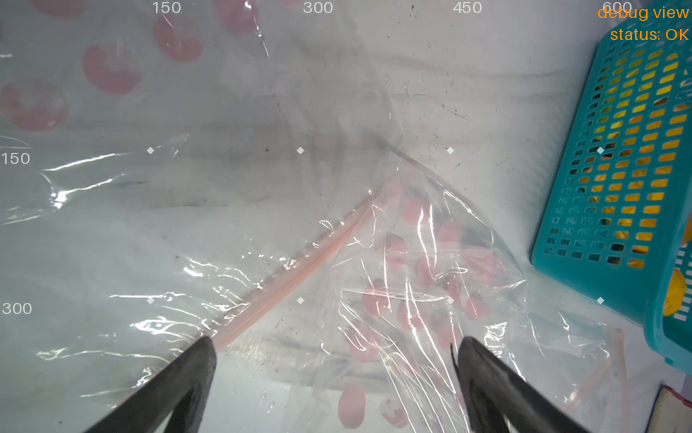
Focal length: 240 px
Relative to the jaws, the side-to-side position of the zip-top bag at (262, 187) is 0.05 metres left.
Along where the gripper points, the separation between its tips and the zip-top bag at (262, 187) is 0.10 metres.
